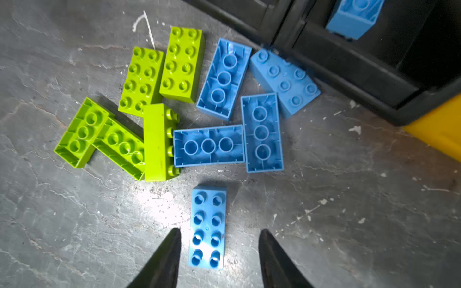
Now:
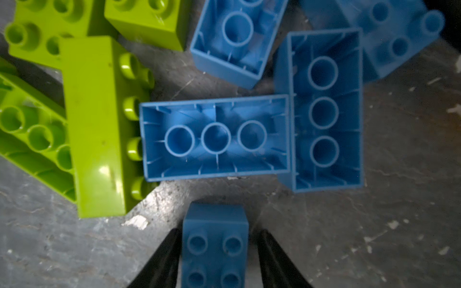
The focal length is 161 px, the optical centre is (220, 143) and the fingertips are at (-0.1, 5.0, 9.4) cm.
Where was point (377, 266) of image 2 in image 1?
[316, 230]
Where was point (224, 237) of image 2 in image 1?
[212, 197]
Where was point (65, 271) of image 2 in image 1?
[126, 225]
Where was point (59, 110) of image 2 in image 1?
[133, 134]
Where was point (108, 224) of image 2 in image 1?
[151, 197]
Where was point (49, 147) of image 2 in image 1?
[128, 153]
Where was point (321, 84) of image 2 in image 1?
[259, 119]
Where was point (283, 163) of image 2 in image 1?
[243, 158]
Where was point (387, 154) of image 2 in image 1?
[313, 156]
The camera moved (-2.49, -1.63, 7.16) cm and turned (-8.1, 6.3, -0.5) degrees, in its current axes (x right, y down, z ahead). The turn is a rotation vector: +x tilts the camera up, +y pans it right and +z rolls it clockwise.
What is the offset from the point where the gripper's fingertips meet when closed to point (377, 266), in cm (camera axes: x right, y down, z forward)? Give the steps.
Same point in image 1: (316, 230)
Lens distortion: small
Corrected for the turn = (316, 230) rotated by (8.1, -6.3, 0.5) degrees = (288, 199)
Parallax in x = 288 - 377 = -89 px
Pixels from centre = 288 - 220 = 68 px
Depth = (focal length * move right - pixels from centre * move ahead) / parallax = (161 * (-2.49) - 68 * 7.16) / (-89) = (-400.89 - 486.88) / (-89) = -887.77 / (-89) = 10.0 cm
Right of the camera ~ 9.8 cm
Down from the camera ~ 7.1 cm
From the fingertips = (right, down, depth) - fingertips = (9.8, 7.1, 10.0) - (-0.1, 5.0, 9.4) = (9.9, 2.1, 0.6) cm
Would the fingertips close on that exact spot? no
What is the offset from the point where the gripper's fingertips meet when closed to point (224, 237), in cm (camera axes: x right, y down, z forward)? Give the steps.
Same point in image 1: (212, 197)
Lens distortion: small
Corrected for the turn = (212, 197) rotated by (8.1, -6.3, 0.5) degrees = (194, 173)
Parallax in y = 173 - 237 = -64 px
Pixels from centre = 173 - 143 = 30 px
Depth = (focal length * move down - pixels from centre * move ahead) / parallax = (161 * (-1.63) - 30 * 7.16) / (-64) = (-262.43 - 214.8) / (-64) = -477.23 / (-64) = 7.5 cm
Right of the camera ~ 0.2 cm
Down from the camera ~ 4.0 cm
From the fingertips = (right, down, depth) - fingertips = (0.2, 4.0, 7.5) - (-0.1, 5.0, 9.4) = (0.3, -1.0, -1.9) cm
Would the fingertips close on that exact spot? maybe
